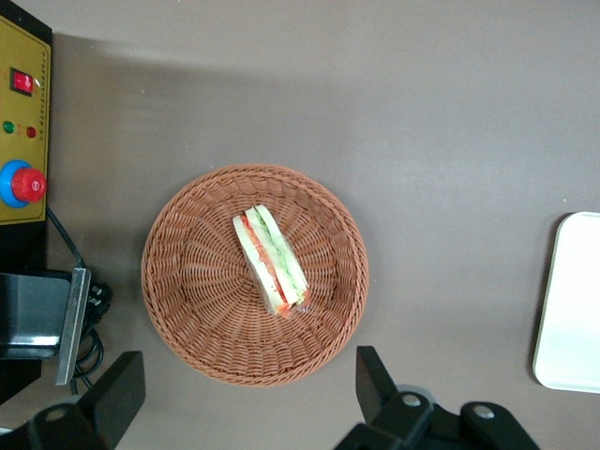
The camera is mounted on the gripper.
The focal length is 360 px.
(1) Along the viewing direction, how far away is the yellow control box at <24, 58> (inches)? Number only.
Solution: 17.1
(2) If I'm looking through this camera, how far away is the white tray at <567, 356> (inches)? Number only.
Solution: 21.1
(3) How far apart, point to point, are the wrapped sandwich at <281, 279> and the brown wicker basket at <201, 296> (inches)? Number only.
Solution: 6.3
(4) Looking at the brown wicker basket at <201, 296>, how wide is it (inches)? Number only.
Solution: 11.5
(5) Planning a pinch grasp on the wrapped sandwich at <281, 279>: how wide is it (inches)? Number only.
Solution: 2.1
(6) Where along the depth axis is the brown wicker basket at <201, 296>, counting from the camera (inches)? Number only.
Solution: 20.2
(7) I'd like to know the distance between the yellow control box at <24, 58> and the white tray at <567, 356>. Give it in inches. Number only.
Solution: 32.8
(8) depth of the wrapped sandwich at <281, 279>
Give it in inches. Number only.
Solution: 16.3
